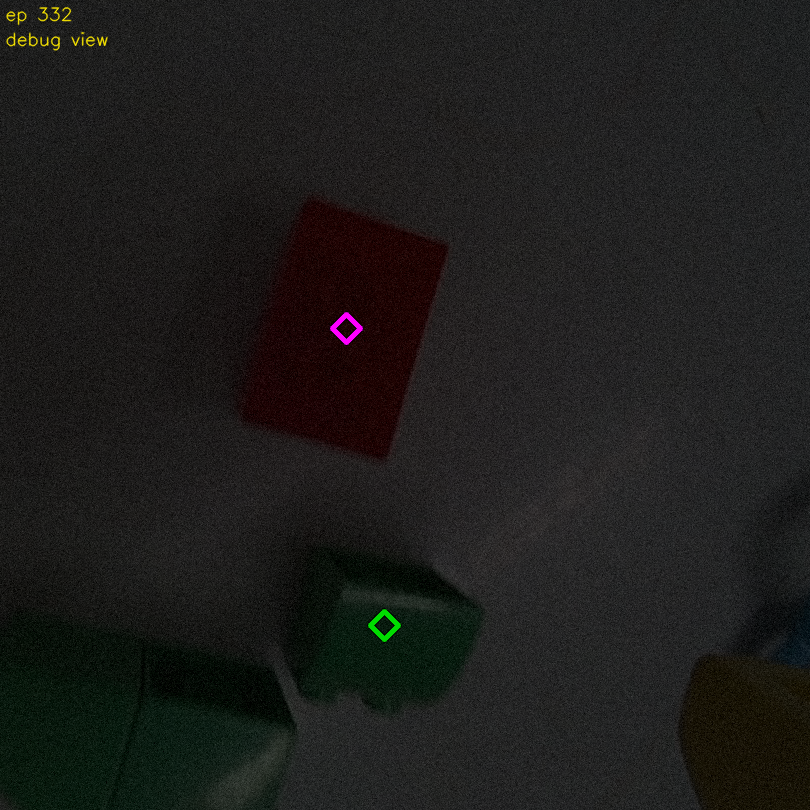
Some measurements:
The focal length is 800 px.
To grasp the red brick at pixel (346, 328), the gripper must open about 0.032 meters.
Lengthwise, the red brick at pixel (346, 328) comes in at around 0.047 meters.
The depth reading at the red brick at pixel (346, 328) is 0.164 meters.
